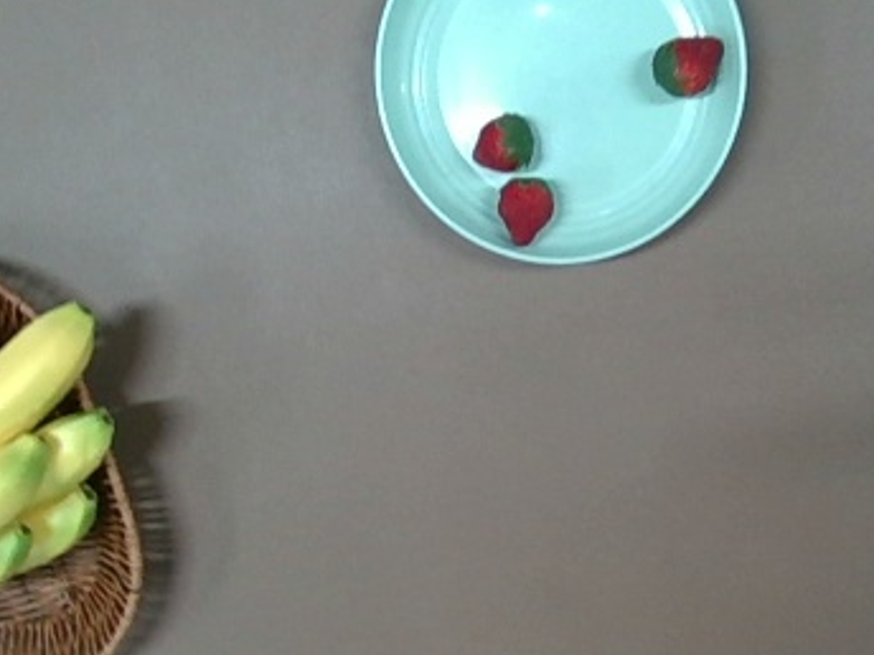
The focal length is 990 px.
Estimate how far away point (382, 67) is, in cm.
52.7
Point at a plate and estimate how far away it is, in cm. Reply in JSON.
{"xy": [562, 8], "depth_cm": 53.5}
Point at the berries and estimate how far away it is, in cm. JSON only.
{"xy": [689, 64], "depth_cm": 51.2}
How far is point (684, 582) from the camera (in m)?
0.610
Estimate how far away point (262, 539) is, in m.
0.615
